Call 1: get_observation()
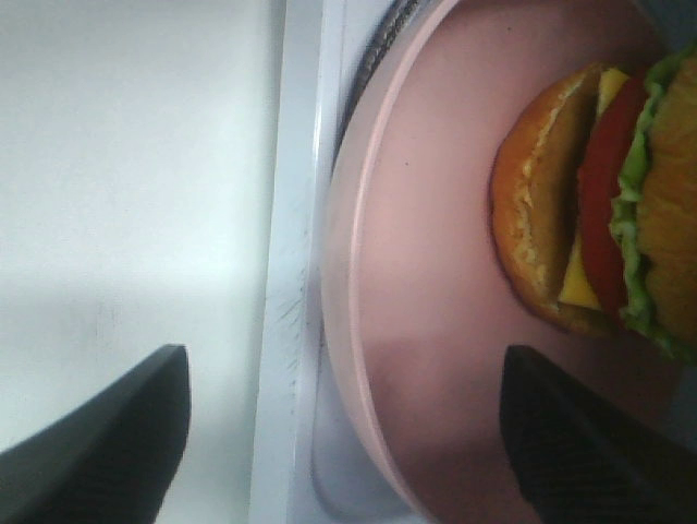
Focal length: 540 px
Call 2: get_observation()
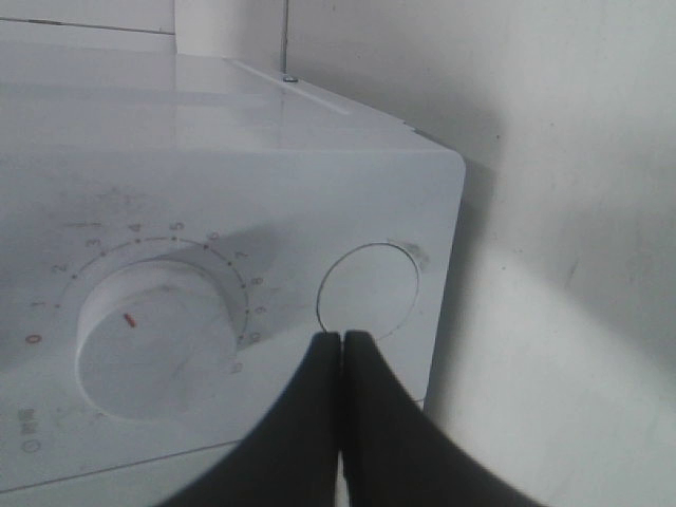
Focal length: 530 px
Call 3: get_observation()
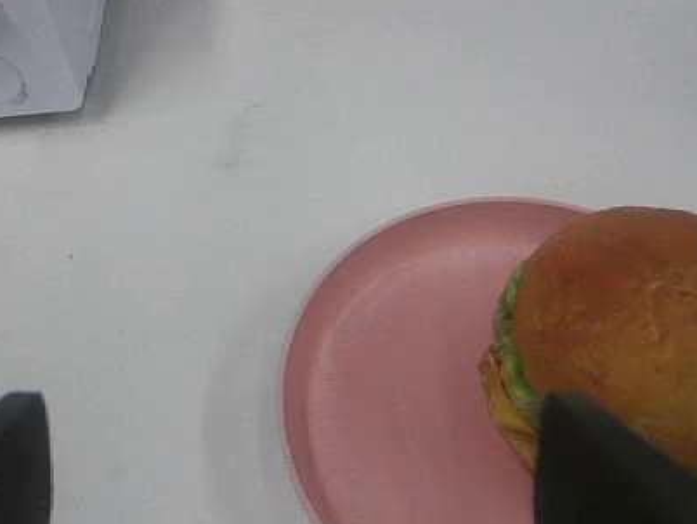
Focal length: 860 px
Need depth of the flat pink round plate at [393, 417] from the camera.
Roughly 38.7 centimetres.
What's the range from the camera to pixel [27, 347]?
Its depth is about 42.3 centimetres.
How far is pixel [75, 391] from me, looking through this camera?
Somewhere near 40.7 centimetres.
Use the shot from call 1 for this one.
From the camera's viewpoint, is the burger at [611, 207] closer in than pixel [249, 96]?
Yes
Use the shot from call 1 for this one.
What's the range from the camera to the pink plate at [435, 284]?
It's roughly 20.4 centimetres from the lens.
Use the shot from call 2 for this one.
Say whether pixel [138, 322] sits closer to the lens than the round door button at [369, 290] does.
Yes
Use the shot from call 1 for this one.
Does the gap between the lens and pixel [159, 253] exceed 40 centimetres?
No
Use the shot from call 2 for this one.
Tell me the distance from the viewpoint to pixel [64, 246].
Around 12.5 centimetres.
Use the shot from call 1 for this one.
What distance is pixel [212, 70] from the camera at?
It's 20.6 centimetres away.
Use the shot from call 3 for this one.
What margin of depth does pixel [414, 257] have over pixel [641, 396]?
Approximately 12.9 centimetres.
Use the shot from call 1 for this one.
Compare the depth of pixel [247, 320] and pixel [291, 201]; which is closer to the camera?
Pixel [291, 201] is nearer the lens.
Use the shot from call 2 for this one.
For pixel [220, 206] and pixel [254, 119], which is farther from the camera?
Pixel [254, 119] is farther.
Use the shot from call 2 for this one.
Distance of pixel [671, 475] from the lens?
Roughly 12.3 centimetres from the viewpoint.
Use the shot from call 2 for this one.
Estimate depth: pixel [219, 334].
Its depth is about 13.0 centimetres.
